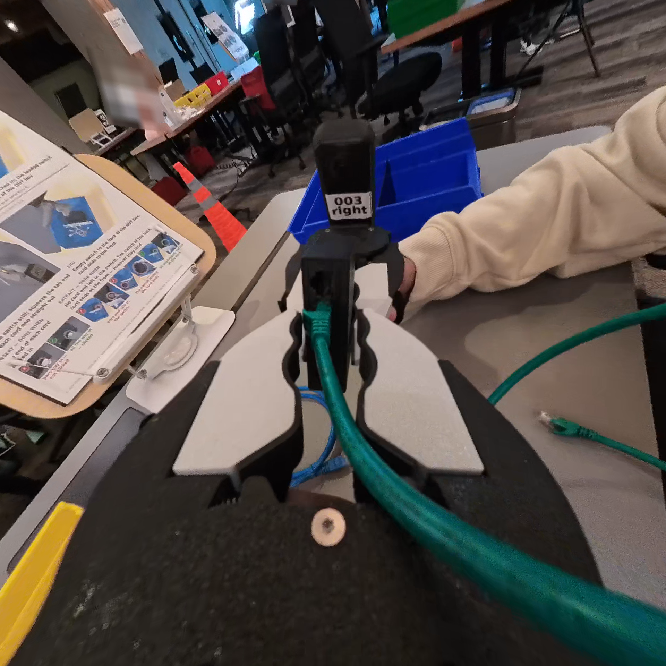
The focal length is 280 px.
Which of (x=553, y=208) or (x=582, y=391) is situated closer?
(x=582, y=391)

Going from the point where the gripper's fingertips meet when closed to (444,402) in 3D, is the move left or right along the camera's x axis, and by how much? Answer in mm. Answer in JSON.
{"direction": "right", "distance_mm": 32}

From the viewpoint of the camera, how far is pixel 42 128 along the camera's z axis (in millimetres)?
4401

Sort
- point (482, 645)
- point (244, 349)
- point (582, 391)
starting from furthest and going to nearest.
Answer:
1. point (582, 391)
2. point (244, 349)
3. point (482, 645)

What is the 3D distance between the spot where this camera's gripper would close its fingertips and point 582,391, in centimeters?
27.4

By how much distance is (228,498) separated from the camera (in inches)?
2.49

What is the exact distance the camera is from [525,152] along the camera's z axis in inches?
19.82

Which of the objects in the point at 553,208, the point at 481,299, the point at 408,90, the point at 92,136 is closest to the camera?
the point at 553,208

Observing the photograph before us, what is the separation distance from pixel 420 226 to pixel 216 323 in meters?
0.418

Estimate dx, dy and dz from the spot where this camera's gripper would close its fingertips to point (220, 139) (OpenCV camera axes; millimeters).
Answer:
(-1783, -3041, 4273)

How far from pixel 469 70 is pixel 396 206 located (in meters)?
1.487

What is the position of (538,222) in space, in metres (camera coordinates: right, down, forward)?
(0.216, -0.116, 0.294)

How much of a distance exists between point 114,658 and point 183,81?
6626mm

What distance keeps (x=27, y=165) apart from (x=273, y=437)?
1.838 ft

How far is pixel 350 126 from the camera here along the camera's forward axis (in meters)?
0.197

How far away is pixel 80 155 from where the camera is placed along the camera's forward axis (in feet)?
1.343

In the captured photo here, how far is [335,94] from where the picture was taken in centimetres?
378.2

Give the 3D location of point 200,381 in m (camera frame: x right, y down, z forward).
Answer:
(-0.040, 0.015, 0.085)

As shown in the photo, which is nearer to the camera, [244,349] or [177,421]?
[177,421]

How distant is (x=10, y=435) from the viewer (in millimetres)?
1983

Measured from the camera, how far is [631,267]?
1.027 ft

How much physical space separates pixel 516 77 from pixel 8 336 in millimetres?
3130

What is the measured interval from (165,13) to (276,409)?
6815mm

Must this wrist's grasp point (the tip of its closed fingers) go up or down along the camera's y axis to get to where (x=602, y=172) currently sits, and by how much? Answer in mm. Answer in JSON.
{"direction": "up", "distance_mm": 145}

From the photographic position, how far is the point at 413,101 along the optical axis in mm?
1750

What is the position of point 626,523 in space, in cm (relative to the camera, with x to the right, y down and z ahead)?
(21.6, 14.0, 20.6)

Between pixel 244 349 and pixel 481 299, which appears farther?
pixel 481 299
